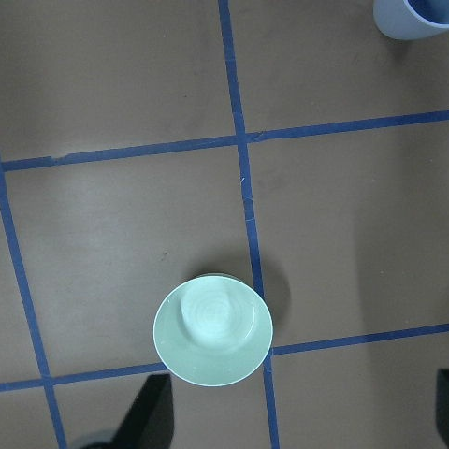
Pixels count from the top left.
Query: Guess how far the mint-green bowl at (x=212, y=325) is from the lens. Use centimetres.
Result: Around 47.3cm
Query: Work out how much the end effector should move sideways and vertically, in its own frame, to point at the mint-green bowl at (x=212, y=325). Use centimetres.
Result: 7.6cm left; 8.1cm down
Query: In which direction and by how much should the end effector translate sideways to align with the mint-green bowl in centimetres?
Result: 7.6cm left
